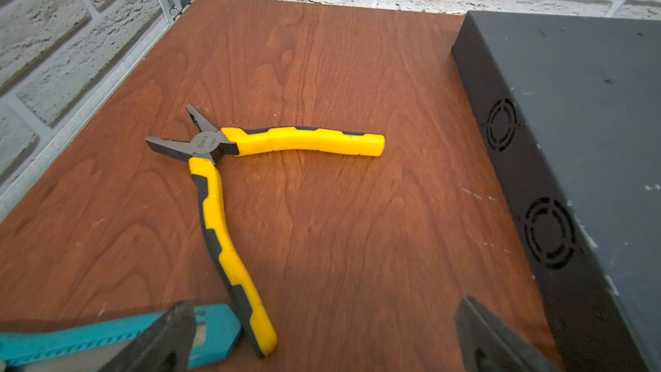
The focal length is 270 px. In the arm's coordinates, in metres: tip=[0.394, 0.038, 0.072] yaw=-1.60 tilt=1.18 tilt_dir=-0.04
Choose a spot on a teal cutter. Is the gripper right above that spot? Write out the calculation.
Teal cutter: pixel (35, 367)
Spot straight below the gripper: (326, 339)
Offset right in the picture ≈ -0.137 m
Offset up in the picture ≈ -0.012 m
Picture right, in the arm's axes = (cos(yaw), sin(yaw)) = (cos(-1.60), sin(-1.60)) = (-0.029, -1.000)
Picture up, in the arm's axes = (-sin(yaw), cos(yaw)) = (1.000, -0.029)
Move = offset right × picture right + offset up × picture up = -0.137 × (-0.029, -1.000) + (-0.012) × (1.000, -0.029) = (-0.008, 0.137) m
Target = tip + move = (0.394, 0.038) + (-0.008, 0.137) = (0.386, 0.175) m
Distance to move = √((-0.008)² + 0.137²) = 0.137 m
Lined up (within 0.02 m)? 0.137 ≥ 0.02, so no
